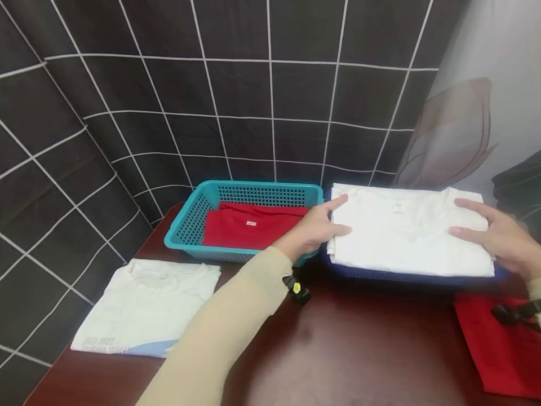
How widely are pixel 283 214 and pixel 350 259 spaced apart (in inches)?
12.77

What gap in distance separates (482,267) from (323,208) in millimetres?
273

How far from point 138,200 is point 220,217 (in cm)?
22.9

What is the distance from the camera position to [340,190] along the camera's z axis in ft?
1.76

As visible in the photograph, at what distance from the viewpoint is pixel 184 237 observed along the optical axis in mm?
659

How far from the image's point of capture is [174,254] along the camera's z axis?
2.288 ft

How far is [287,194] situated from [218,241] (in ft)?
0.76

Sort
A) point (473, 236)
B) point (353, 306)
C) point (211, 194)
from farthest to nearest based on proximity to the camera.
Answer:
point (211, 194)
point (353, 306)
point (473, 236)

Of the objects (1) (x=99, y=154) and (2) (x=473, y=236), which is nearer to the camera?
(2) (x=473, y=236)

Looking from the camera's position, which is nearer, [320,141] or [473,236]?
[473,236]

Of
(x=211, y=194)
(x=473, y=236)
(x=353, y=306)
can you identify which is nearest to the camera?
(x=473, y=236)

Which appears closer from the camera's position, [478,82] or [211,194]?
[478,82]

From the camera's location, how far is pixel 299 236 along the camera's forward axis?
1.461 ft

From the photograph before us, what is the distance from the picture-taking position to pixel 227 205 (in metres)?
0.78

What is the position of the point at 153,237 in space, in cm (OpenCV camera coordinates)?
(-31.3, 10.4, 73.5)

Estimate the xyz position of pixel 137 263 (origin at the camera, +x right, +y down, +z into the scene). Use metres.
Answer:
(-0.314, 0.161, 0.652)

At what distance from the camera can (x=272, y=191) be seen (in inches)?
29.47

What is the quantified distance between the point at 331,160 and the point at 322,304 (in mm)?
369

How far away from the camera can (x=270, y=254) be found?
0.43 metres

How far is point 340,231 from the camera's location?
1.588ft

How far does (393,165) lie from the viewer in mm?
615

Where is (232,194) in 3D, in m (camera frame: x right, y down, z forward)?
(-0.110, -0.029, 0.777)

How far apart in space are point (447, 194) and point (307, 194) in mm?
325
